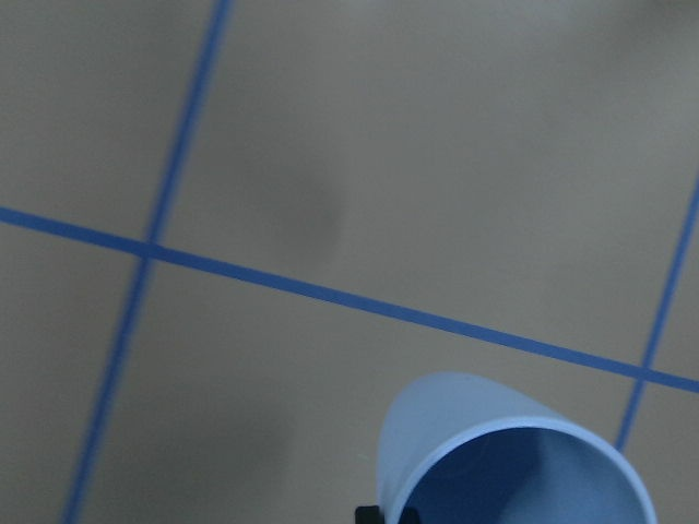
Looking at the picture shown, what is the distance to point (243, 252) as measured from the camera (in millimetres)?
343

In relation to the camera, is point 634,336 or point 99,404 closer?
point 99,404

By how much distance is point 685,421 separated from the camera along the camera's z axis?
393 mm

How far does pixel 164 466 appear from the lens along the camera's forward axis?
347 millimetres

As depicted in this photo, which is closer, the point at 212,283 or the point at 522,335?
the point at 212,283

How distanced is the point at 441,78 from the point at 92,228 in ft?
0.834

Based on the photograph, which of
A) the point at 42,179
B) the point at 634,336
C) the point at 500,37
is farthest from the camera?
the point at 634,336

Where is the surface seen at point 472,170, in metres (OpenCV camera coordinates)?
(0.086, -0.066, 0.357)

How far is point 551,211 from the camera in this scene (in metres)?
0.367

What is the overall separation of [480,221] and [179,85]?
0.729ft

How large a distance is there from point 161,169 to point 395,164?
156mm

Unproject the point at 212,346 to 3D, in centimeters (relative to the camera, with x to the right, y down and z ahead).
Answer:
(-9.3, 5.5, 34.5)

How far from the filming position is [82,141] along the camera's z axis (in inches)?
12.80

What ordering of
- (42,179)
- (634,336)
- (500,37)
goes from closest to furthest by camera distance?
(42,179)
(500,37)
(634,336)

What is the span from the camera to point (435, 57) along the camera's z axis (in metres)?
0.348

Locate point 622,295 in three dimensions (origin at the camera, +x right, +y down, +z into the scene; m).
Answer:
(0.203, 0.023, 0.379)

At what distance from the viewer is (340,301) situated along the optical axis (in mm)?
353

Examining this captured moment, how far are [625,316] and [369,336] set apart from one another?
0.194m

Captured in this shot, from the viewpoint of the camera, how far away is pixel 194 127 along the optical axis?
0.333 metres

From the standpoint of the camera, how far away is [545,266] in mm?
369

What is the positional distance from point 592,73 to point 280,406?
1.063ft

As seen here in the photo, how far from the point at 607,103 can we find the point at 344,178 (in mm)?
199
